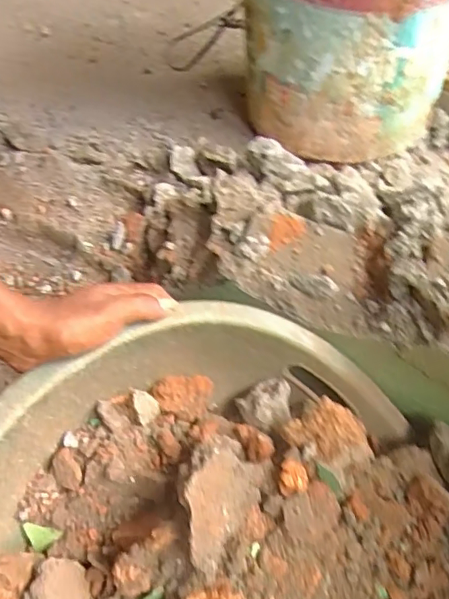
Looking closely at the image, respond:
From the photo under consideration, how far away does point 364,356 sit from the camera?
49.0 centimetres

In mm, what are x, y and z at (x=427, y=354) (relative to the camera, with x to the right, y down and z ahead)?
(171, 47, 437)

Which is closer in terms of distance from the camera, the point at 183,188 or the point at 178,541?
the point at 178,541

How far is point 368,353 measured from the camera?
0.483 meters

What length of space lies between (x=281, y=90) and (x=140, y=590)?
58.4 centimetres

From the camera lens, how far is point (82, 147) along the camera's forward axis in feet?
2.577

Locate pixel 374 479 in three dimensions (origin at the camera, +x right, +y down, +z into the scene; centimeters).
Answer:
(12.6, 15.2, 43.2)

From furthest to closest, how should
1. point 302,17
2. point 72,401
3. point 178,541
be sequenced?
point 302,17
point 72,401
point 178,541

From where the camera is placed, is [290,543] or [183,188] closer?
[290,543]

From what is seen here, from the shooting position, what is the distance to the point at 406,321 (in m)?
0.451

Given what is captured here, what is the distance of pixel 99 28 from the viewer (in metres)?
1.040

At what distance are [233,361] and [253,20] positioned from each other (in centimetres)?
43.2

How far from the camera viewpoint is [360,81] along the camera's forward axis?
2.132 feet

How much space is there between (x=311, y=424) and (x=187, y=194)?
0.347 meters

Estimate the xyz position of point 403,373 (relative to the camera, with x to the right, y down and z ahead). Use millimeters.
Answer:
(163, 67, 472)

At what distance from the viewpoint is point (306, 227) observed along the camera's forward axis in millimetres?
546

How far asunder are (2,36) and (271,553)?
3.357 ft

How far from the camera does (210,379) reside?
0.520 m

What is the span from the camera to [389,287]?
46.1cm

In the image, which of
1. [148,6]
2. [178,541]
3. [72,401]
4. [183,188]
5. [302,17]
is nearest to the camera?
[178,541]

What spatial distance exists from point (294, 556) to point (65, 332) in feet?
0.811

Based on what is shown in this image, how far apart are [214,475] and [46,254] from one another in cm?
43.0
